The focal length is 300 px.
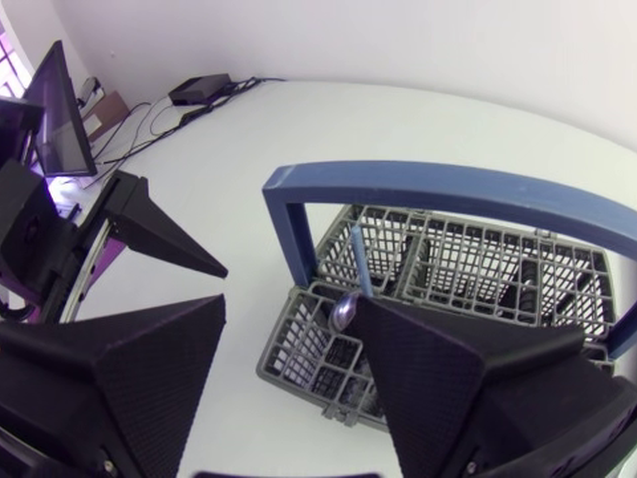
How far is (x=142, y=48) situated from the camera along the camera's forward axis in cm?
99.1

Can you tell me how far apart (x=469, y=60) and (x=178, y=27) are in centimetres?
94.4

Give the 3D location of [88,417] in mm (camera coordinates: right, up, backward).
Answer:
(-40, -33, -35)

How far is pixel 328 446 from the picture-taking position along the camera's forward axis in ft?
0.731

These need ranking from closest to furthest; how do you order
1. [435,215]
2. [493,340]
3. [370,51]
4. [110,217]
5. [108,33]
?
[493,340]
[110,217]
[435,215]
[370,51]
[108,33]

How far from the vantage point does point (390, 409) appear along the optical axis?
0.264ft

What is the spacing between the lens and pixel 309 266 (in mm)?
183

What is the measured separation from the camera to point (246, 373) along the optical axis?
28.5cm

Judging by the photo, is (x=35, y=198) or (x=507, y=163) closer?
(x=35, y=198)

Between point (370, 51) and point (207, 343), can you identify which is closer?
point (207, 343)

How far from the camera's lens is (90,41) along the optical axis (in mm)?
1178

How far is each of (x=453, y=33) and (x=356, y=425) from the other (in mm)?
628

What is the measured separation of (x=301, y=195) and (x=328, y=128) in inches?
18.18

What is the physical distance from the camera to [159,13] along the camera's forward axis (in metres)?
0.765

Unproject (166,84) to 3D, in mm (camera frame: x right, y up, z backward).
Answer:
(-693, 714, -1133)

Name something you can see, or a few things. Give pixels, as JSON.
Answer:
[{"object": "blue hoop handle", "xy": [453, 183]}]

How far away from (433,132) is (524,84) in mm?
237

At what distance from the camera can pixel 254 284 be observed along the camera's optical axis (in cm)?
35.5
